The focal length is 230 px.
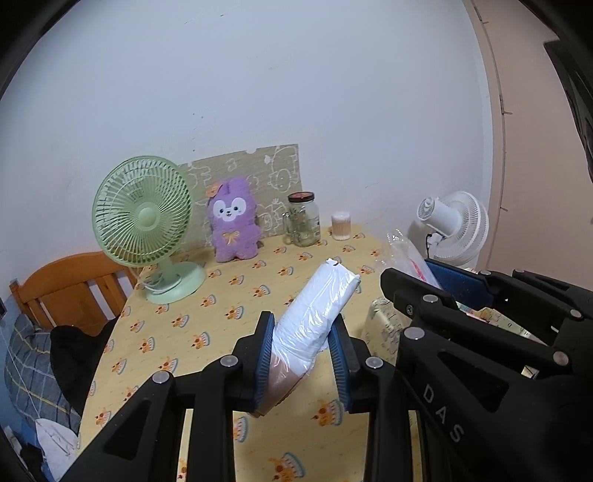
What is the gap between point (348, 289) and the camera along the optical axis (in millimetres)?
115

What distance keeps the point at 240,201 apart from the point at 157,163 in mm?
270

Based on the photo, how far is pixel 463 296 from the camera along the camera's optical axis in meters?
0.10

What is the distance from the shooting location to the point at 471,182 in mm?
856

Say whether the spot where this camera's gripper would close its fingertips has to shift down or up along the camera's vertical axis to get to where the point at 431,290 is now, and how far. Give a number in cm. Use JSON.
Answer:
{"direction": "up", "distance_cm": 2.1}

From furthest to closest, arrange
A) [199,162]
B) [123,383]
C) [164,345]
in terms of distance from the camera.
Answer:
1. [199,162]
2. [164,345]
3. [123,383]

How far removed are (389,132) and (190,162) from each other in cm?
65.9

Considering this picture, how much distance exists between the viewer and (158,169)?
0.34 meters

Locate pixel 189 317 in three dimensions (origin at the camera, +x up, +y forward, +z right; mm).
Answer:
(-118, 415, -222)

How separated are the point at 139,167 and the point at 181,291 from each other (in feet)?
0.96

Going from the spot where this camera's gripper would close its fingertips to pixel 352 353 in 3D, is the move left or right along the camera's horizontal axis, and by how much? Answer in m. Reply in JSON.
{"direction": "right", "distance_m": 0.022}

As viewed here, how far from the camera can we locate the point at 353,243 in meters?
0.63

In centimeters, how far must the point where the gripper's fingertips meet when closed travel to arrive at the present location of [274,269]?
42.1

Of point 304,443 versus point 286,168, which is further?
point 286,168

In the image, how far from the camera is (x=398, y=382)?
63 mm

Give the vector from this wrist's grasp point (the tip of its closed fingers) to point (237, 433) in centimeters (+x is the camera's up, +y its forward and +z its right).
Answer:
(-17.8, 8.2, -7.5)

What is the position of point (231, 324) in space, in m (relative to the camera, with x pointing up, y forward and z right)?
(-0.118, 0.394, -0.123)

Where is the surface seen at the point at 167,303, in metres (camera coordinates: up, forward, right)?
(-0.101, 0.459, -0.303)

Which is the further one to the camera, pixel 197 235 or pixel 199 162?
pixel 197 235

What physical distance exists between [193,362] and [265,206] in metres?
0.50

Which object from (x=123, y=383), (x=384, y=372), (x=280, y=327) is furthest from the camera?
(x=123, y=383)

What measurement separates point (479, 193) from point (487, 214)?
46.3 cm

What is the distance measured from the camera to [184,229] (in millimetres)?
439

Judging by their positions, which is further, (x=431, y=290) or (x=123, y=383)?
(x=123, y=383)

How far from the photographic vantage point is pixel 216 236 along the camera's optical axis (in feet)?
1.92

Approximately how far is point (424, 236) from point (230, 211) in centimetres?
81.4

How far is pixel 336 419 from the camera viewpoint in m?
0.22
